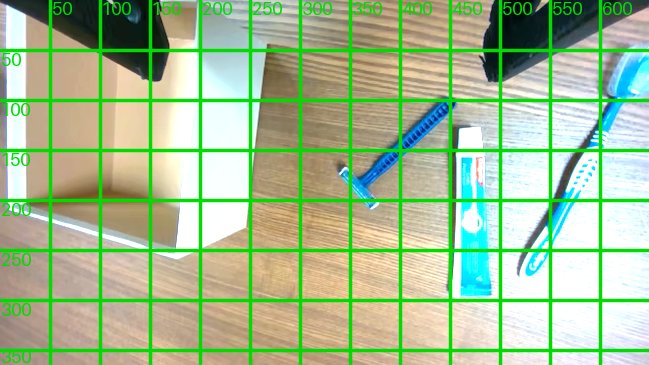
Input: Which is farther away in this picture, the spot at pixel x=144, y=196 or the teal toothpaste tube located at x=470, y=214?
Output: the spot at pixel x=144, y=196
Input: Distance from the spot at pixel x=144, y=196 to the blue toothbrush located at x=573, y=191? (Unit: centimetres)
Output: 41.3 cm
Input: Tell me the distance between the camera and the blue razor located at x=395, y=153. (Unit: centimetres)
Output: 28.5 cm
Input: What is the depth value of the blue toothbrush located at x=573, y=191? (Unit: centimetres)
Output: 24.7 cm
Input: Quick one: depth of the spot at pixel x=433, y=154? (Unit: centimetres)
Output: 28.2 cm
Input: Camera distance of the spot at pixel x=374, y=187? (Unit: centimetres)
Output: 30.0 cm
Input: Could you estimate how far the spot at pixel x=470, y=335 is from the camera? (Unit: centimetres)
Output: 29.1 cm
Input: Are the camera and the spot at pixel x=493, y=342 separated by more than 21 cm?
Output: yes
